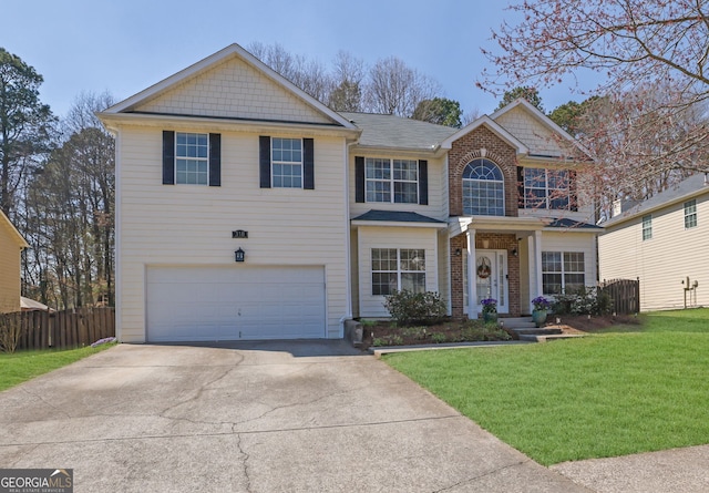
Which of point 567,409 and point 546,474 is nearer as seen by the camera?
point 546,474

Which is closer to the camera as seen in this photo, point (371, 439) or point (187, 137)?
point (371, 439)

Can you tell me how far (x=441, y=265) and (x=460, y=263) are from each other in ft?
1.96

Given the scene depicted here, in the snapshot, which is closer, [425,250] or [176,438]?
[176,438]

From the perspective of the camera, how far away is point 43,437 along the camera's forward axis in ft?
17.0

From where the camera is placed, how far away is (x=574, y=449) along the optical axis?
452 centimetres

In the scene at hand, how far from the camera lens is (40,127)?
95.5ft

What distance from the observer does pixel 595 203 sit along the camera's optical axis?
7262 millimetres

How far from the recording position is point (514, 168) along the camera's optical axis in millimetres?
15883

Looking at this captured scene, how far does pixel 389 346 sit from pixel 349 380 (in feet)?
10.3

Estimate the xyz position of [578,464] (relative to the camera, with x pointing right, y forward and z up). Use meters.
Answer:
(1.97, 4.25, -1.92)

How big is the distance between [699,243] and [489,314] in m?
11.7

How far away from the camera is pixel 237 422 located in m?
5.67

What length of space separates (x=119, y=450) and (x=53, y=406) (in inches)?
93.7

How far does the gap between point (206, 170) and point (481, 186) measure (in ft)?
27.9

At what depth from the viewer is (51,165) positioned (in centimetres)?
2689

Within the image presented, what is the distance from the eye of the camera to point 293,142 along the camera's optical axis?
1376 centimetres

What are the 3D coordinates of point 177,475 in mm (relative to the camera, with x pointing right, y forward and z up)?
(-1523, 4168, -1977)

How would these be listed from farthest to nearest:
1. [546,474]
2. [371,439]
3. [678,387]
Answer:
[678,387] > [371,439] > [546,474]

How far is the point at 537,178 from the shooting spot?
796 cm

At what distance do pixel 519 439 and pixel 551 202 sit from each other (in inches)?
507

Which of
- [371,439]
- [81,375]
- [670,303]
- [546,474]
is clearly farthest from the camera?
[670,303]

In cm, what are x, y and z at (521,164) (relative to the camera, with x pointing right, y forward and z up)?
(554, 1608, 273)
